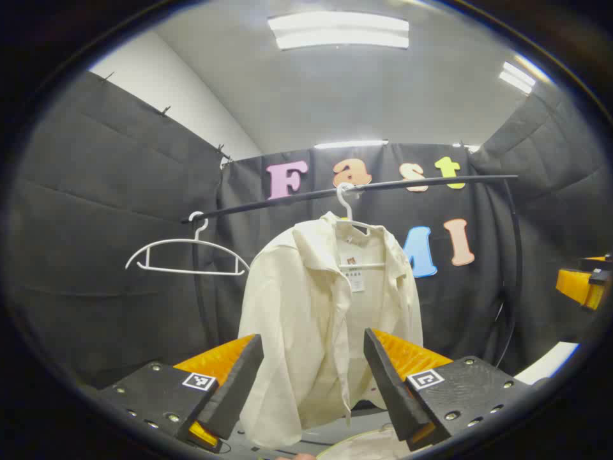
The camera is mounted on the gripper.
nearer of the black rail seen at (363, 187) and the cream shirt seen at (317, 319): cream shirt
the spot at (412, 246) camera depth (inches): 37.4
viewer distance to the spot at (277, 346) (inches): 10.2
